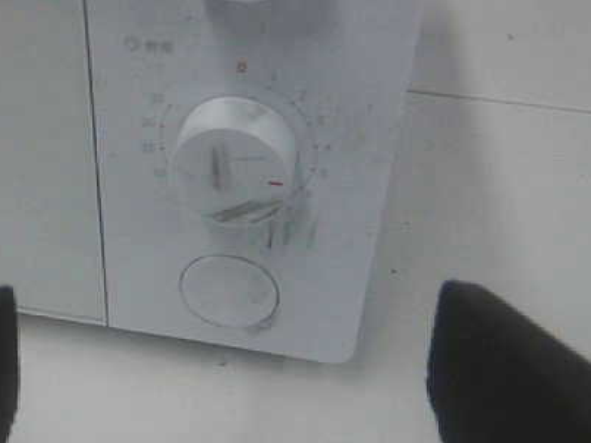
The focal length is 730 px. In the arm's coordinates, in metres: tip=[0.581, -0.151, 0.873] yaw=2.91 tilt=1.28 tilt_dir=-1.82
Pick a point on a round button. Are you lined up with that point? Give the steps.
Round button: pixel (229, 294)
Where the gripper would land, going straight down: below the image
Gap right in the image ~ 0.012 m
Gap up in the image ~ 0.097 m
Image right, in the arm's axes = (cos(yaw), sin(yaw)) = (cos(2.91), sin(2.91)) = (-0.973, 0.230)
Image up, in the arm's axes = (-sin(yaw), cos(yaw)) = (-0.230, -0.973)
Move = gap right * image right + gap up * image up = 0.012 * (-0.973, 0.230) + 0.097 * (-0.230, -0.973) = (-0.034, -0.092) m
Target = tip + move = (0.581, -0.151) + (-0.034, -0.092) = (0.547, -0.243) m
Distance to move = sqrt((-0.034)**2 + (-0.092)**2) = 0.098 m
Lined up (within 0.02 m)? 0.098 >= 0.02, so no
